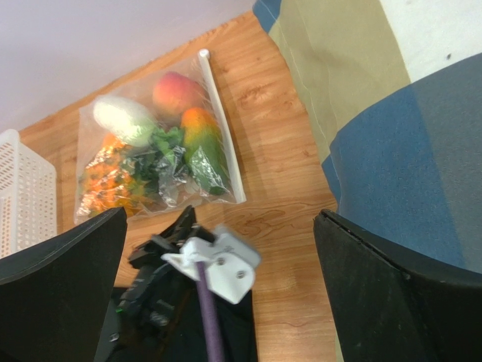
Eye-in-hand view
- Quick one: tapping the orange-green mango @ <200, 129> to move it farther from the pineapple @ <102, 177>. left or right side, as seen in the image?
a) right
b) left
- b) left
- In which direction, rightward or leftward from the camera, would a sideways sweep of the pineapple @ <102, 177> bring it into contact with the orange-green mango @ <200, 129>?
a) rightward
b) leftward
- a) rightward
